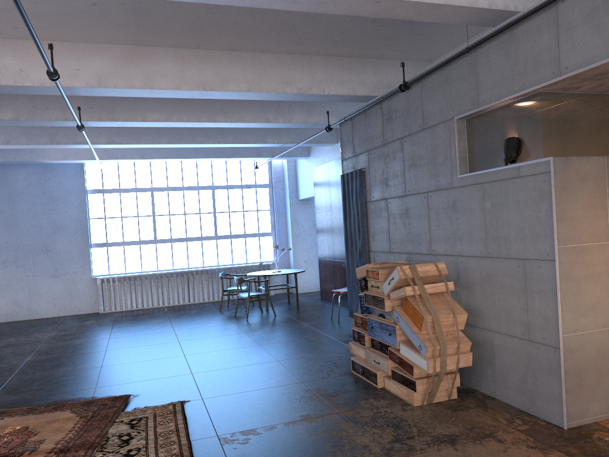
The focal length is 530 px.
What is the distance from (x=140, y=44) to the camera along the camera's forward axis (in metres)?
6.14

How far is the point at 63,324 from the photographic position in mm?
11300

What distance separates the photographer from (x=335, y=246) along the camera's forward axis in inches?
457

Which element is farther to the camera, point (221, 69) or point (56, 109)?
point (56, 109)

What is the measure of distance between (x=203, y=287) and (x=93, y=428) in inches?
346

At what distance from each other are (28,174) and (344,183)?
842cm

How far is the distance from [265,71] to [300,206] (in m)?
7.56

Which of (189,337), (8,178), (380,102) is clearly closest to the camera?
(380,102)

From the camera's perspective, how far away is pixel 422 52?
707 centimetres

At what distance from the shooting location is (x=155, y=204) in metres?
13.4

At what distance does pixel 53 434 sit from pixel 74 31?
4.08 m

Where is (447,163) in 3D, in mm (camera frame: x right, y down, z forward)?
(1249, -794, 5459)

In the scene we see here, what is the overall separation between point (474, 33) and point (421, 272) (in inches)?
130

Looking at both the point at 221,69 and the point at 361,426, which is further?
the point at 221,69

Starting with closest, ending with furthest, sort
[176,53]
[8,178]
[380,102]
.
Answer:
[176,53], [380,102], [8,178]

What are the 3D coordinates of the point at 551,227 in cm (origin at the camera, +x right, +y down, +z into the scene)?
(177, -10, 415)

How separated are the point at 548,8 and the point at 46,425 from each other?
5.60m

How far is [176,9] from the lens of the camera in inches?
206

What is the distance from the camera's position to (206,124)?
27.6ft

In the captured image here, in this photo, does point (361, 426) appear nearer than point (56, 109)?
Yes

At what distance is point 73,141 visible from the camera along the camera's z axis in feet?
30.8

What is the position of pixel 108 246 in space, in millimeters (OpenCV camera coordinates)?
(-5386, 149, 12989)

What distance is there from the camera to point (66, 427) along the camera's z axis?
482 centimetres
